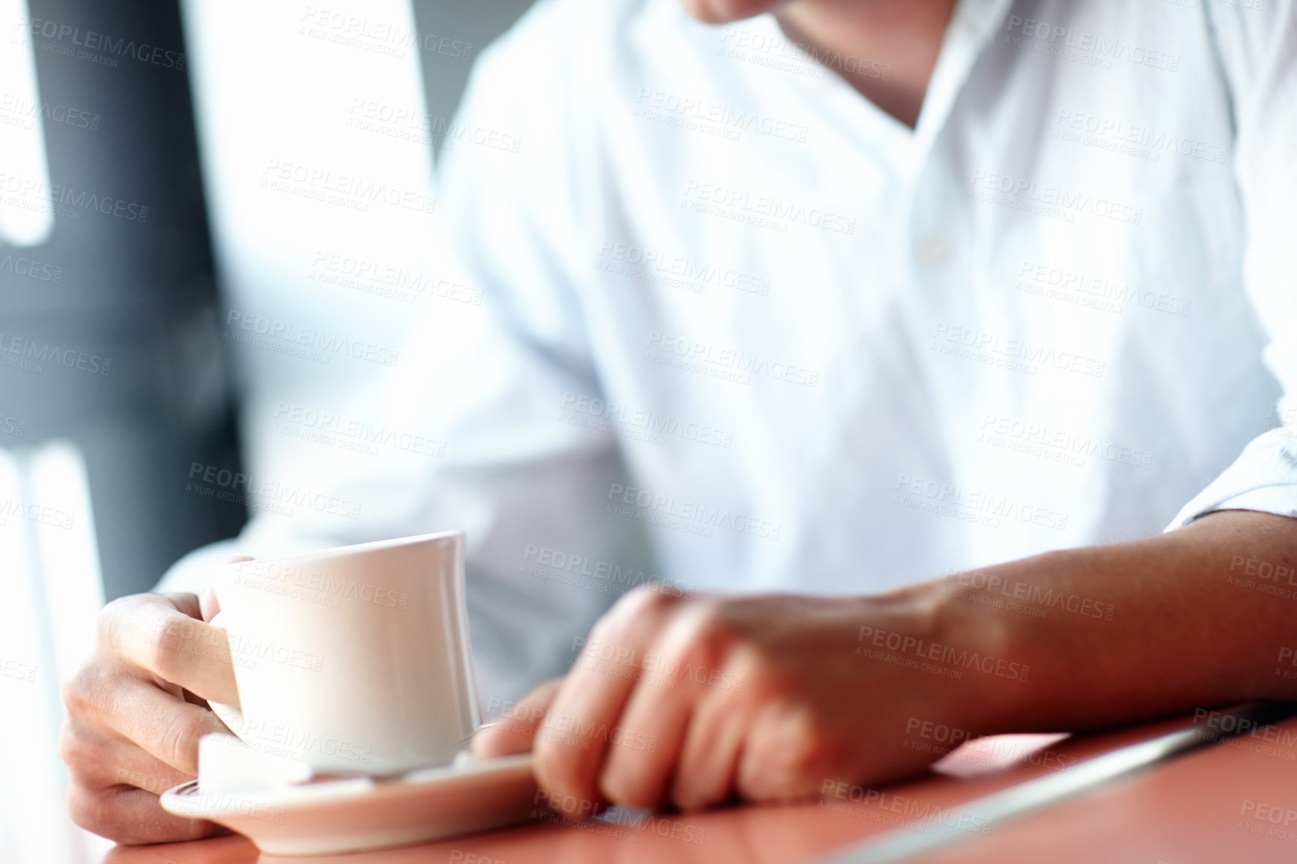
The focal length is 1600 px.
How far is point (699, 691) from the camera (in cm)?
52.6
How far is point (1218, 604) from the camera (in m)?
0.659
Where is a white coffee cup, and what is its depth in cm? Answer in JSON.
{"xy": [353, 654], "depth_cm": 57.9}
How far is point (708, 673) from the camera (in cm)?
52.9
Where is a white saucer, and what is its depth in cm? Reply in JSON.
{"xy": [370, 808], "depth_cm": 53.3}
